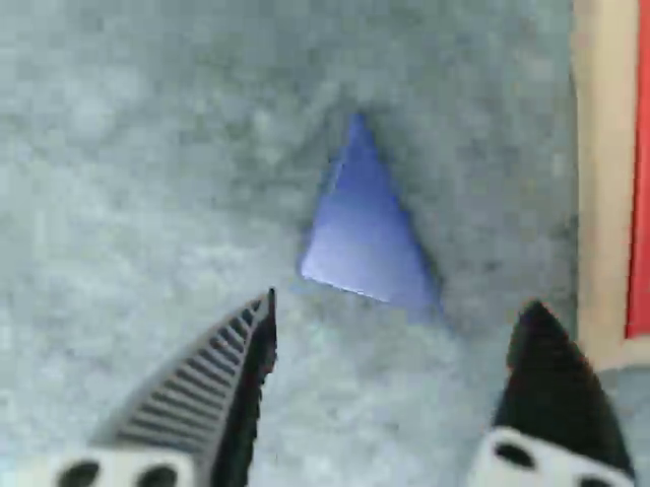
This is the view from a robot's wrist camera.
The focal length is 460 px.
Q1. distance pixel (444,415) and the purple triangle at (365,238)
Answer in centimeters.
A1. 7.7

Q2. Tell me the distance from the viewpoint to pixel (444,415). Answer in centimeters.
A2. 16.6

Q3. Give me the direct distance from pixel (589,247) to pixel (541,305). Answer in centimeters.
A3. 3.3

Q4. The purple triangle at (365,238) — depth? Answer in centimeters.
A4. 13.4

